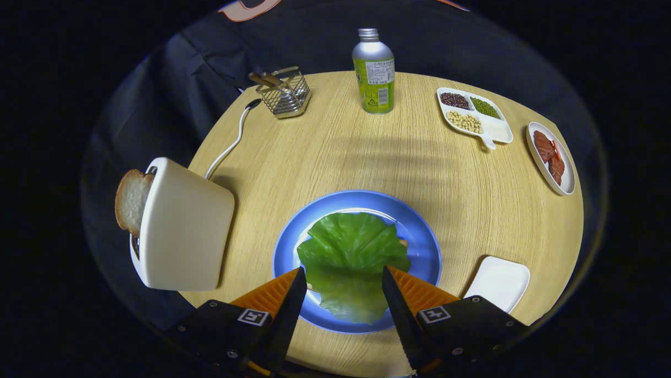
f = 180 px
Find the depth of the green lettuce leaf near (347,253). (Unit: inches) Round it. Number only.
8
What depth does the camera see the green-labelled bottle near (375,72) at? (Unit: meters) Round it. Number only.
0.21
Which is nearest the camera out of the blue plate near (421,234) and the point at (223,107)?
blue plate near (421,234)
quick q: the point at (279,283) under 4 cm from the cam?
Nope
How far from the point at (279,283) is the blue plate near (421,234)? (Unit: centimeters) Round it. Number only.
16
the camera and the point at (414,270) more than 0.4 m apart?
Nope
